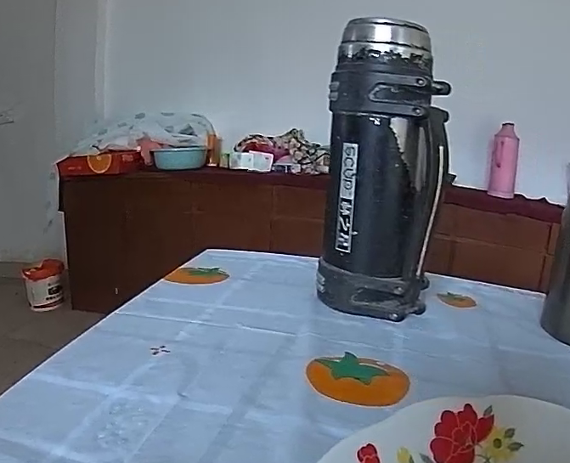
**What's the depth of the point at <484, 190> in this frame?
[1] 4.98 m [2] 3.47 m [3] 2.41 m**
[3]

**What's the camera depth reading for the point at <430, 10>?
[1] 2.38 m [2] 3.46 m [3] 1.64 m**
[1]

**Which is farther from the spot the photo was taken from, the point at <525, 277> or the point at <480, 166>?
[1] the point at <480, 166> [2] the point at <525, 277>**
[1]

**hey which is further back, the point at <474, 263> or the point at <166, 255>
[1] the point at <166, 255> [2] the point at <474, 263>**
[1]

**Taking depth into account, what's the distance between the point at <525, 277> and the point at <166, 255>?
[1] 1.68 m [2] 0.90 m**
[1]

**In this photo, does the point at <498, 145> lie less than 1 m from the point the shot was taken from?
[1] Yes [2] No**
[2]

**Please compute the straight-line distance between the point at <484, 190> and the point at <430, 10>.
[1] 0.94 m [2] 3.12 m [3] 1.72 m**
[1]

